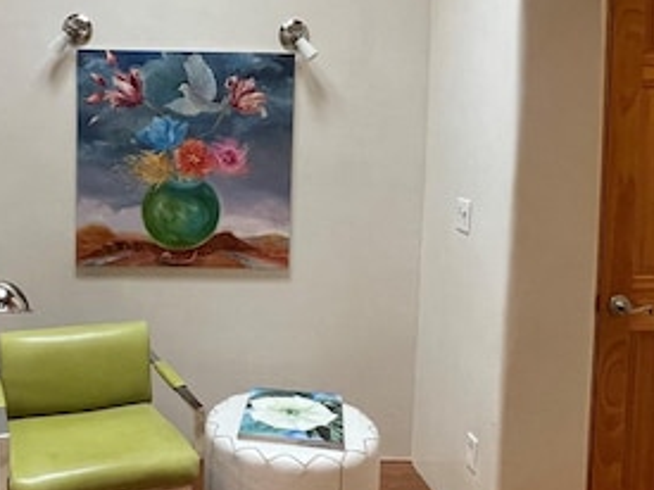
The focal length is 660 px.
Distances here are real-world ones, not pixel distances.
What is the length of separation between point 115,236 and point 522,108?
1.78 m

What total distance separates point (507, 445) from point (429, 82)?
157 cm

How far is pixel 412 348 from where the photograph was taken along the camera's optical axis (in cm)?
335

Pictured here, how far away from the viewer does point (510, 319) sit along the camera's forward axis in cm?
251

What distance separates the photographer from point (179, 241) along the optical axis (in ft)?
9.86

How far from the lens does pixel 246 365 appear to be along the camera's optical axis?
3.20 metres

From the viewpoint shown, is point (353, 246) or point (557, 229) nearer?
point (557, 229)

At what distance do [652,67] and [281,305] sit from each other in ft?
5.73

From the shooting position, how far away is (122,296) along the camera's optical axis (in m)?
3.01

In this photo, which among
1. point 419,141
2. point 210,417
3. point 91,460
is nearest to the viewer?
point 91,460

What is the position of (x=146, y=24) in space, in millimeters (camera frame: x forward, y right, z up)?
(2827, -831, 1008)

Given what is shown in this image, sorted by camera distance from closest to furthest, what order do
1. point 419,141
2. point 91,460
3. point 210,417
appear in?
point 91,460 < point 210,417 < point 419,141

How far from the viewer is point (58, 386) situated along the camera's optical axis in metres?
2.55

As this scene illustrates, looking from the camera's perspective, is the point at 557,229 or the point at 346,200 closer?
the point at 557,229

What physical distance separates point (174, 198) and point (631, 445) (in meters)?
2.00

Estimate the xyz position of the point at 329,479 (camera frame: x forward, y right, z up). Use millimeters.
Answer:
(2459, -22, -815)

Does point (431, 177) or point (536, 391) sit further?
point (431, 177)

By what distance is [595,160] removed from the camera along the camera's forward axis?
2475 mm

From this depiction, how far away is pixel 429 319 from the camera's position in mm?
3199

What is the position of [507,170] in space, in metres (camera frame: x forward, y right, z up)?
(2.46, 0.60, 0.28)

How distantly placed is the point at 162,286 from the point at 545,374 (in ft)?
5.29

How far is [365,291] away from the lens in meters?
3.26

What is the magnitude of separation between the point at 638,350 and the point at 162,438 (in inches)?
68.0
